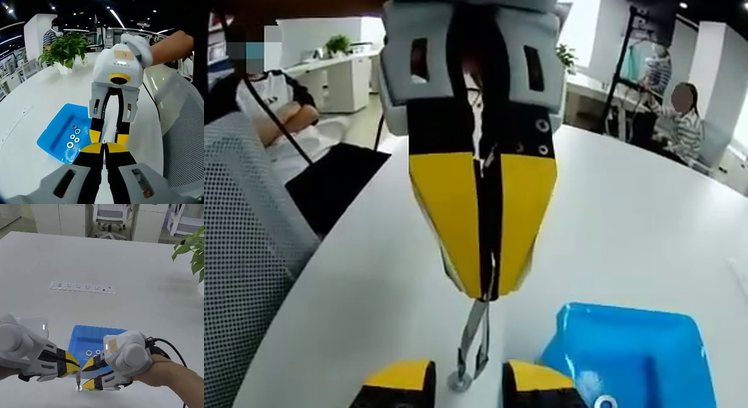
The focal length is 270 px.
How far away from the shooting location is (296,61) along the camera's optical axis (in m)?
2.865

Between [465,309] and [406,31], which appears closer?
[406,31]

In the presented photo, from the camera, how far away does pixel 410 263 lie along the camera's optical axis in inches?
9.10

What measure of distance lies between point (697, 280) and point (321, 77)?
3847 mm

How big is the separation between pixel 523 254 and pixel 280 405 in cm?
18.6

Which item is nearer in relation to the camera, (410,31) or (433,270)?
(410,31)

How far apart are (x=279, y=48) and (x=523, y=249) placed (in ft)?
14.178

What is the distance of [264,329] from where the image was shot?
0.170 metres

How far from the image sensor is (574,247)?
0.907 ft

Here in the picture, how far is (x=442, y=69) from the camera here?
0.303 feet

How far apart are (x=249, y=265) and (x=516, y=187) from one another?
0.764 ft

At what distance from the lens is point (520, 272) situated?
0.085 m

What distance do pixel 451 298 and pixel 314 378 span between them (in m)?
0.125

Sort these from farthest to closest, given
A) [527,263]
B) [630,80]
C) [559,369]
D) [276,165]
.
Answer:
[630,80], [276,165], [559,369], [527,263]

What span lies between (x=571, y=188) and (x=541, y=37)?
1.002ft

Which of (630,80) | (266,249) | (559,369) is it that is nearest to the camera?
(559,369)

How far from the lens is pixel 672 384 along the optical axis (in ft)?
0.425

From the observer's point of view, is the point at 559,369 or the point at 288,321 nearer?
the point at 559,369

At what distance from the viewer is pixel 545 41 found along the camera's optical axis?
10.5 cm

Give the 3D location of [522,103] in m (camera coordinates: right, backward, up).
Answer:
(0.017, -0.095, 0.038)

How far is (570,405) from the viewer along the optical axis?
0.203ft

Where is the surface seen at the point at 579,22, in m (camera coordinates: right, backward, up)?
(1.509, -3.136, 2.758)

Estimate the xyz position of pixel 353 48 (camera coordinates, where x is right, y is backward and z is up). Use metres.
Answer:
(-1.706, -3.110, 2.295)
